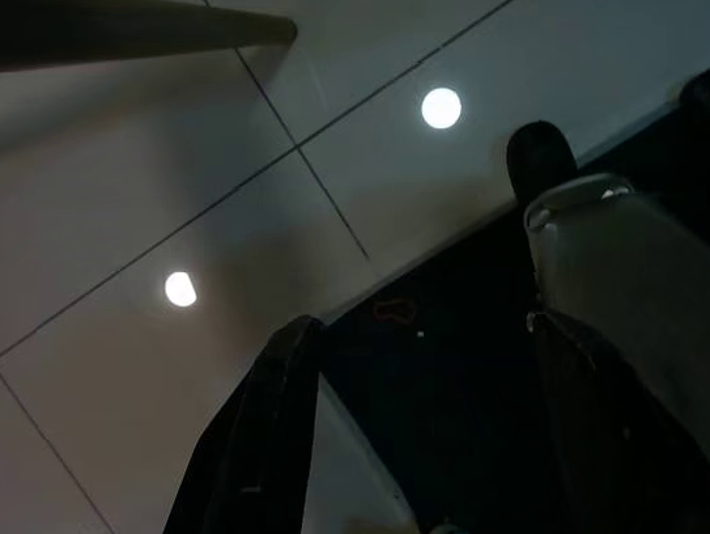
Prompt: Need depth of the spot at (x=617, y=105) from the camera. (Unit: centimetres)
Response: 56.7 cm

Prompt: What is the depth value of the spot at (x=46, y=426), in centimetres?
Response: 81.8 cm

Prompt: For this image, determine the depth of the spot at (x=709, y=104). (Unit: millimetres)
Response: 534 mm

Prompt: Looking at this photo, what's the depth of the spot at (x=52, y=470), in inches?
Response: 32.8 in

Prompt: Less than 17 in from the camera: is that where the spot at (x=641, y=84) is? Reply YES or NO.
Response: NO

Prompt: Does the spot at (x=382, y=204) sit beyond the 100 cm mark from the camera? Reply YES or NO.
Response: NO

